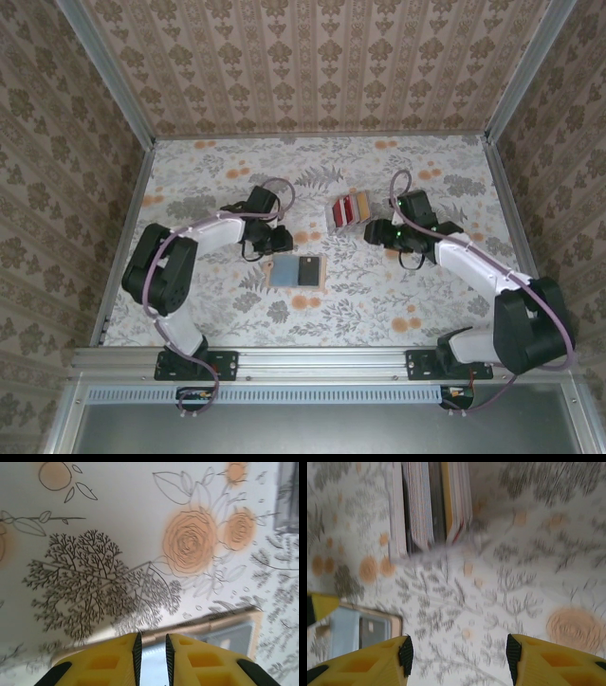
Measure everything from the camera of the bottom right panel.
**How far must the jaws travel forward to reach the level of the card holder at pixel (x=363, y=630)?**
12.6 cm

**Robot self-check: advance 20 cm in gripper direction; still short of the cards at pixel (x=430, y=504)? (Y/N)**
N

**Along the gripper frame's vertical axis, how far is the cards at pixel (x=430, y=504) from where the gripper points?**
Up 6.1 cm

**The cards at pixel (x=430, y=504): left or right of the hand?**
Left

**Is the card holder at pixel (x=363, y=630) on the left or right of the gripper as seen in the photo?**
Left

